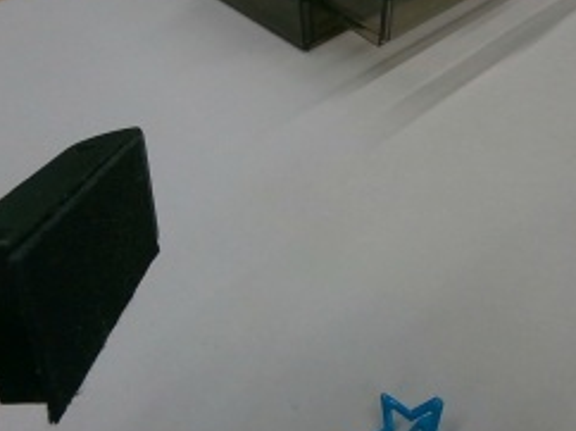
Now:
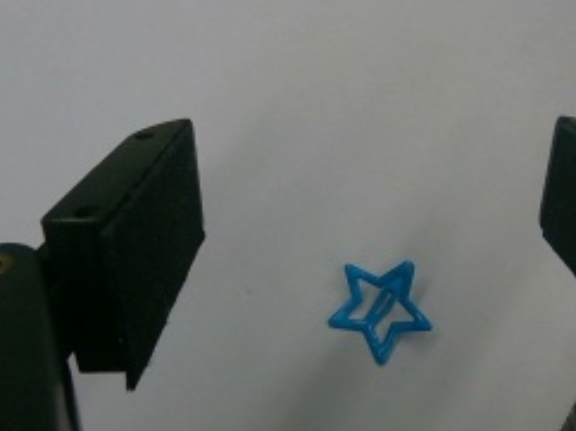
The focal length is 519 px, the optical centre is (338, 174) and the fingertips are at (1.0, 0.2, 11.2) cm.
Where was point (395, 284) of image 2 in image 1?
[425, 419]
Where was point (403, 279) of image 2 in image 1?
[432, 415]
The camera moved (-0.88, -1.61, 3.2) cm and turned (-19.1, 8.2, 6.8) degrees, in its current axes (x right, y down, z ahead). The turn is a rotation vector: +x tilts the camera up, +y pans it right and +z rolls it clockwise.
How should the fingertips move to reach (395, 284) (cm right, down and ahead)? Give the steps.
In image 1: (425, 419)
Lens distortion: small
Without the rotation = (425, 419) rotated by (19.1, -8.2, -6.8) degrees = (361, 222)
Parallax in y = 222 - 284 = -62 px
Pixels from centre = 222 - 174 = 48 px
Depth = (focal length * move down - pixels from centre * move ahead) / parallax = (519 * (-1.61) - 48 * 3.2) / (-62) = (-835.59 - 153.6) / (-62) = -989.19 / (-62) = 16.0 cm
Right of the camera = (x - centre x) * depth / focal length = (395 - 338) * 16.0 / 519 = 1.8 cm
Down from the camera = (y - centre y) * depth / focal length = (284 - 174) * 16.0 / 519 = 3.4 cm
From the fingertips = (right, down, depth) - fingertips = (1.8, 3.4, 16.0) - (1.0, 0.2, 11.2) = (0.8, 3.2, 4.8) cm
Between the fingers? no
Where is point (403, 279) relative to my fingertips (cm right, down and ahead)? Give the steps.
In image 1: (432, 415)
Lens distortion: small
Without the rotation = (432, 415) rotated by (19.1, -8.2, -6.8) degrees = (367, 218)
Parallax in y = 218 - 279 = -61 px
Pixels from centre = 218 - 174 = 44 px
Depth = (focal length * move down - pixels from centre * move ahead) / parallax = (519 * (-1.61) - 44 * 3.2) / (-61) = (-835.59 - 140.8) / (-61) = -976.39 / (-61) = 16.0 cm
Right of the camera = (x - centre x) * depth / focal length = (403 - 338) * 16.0 / 519 = 2.0 cm
Down from the camera = (y - centre y) * depth / focal length = (279 - 174) * 16.0 / 519 = 3.2 cm
From the fingertips = (right, down, depth) - fingertips = (2.0, 3.2, 16.0) - (1.0, 0.2, 11.2) = (1.0, 3.0, 4.8) cm
Between the fingers? no
